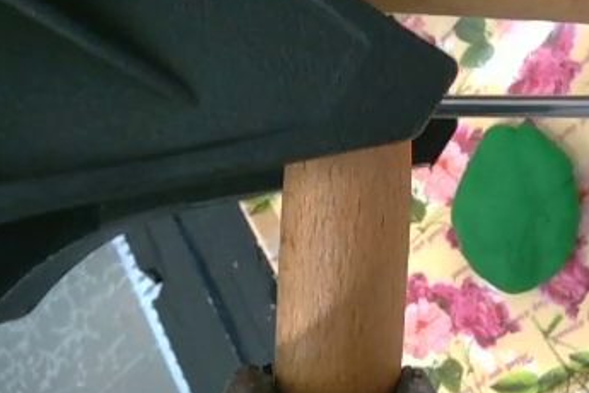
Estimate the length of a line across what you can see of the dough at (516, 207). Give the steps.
Actual span ≈ 6.1 cm
Edges: (451, 207), (579, 207)
Span in the image = 579 - 451 = 128 px
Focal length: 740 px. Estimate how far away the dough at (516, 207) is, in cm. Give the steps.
Distance from the camera = focal length · actual span / span in the image = 740 · 6.1 / 128 = 35.3 cm
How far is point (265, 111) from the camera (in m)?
0.10
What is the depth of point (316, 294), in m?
0.12
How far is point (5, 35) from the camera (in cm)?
10.1
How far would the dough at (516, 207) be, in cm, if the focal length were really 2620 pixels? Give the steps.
Distance from the camera = focal length · actual span / span in the image = 2620 · 6.1 / 128 = 124.9 cm
